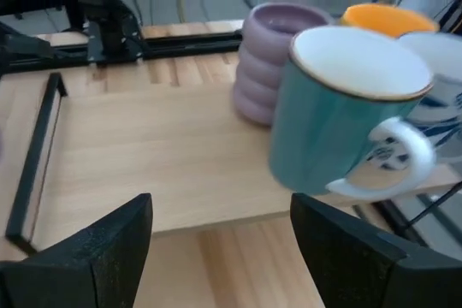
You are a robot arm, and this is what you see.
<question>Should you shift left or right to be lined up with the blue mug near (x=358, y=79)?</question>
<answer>Right</answer>
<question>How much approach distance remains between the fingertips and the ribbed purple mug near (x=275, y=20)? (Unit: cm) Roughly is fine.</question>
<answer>22 cm</answer>
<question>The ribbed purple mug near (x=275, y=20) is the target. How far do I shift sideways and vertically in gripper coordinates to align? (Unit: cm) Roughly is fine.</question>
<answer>7 cm right, 9 cm up</answer>
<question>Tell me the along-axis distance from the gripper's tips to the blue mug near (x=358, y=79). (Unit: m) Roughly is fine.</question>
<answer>0.09 m</answer>
